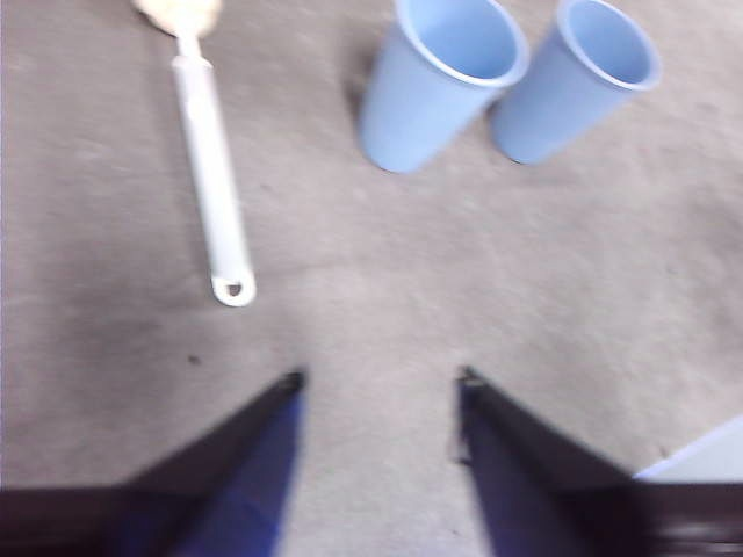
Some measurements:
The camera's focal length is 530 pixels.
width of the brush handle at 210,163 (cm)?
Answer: Around 2.2 cm
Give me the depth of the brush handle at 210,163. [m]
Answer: Around 0.311 m
